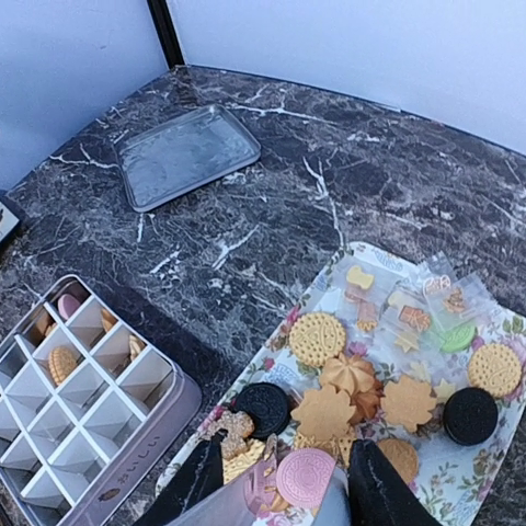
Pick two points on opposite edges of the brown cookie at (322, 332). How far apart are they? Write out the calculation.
True size ≈ 4.6 cm
Edges: (294, 353), (339, 321)
Size in the image = √((339 - 294)² + (353 - 321)²) = 55 px
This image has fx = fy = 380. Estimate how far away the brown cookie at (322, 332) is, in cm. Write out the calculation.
Distance = focal length · true size / size in the image = 380 · 4.6 / 55 = 31.8 cm
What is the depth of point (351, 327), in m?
0.317
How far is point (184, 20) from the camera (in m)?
0.665
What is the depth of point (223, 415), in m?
0.265
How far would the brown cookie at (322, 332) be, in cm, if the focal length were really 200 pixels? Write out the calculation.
Distance = focal length · true size / size in the image = 200 · 4.6 / 55 = 16.7 cm
